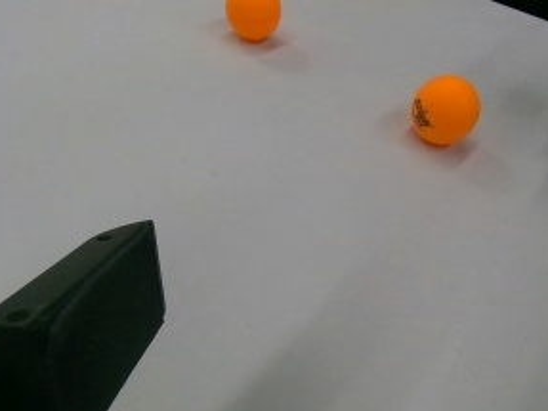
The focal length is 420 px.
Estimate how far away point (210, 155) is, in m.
0.223
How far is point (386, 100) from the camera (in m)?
0.286
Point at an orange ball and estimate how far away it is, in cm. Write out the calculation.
Location: (445, 108)
Endpoints: (411, 109), (480, 109)
Span in pixels = 480 - 411 = 69 px
Actual span ≈ 3.9 cm
Distance = focal length * actual span / span in pixels = 420 * 3.9 / 69 = 23.7 cm
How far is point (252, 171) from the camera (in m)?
0.220
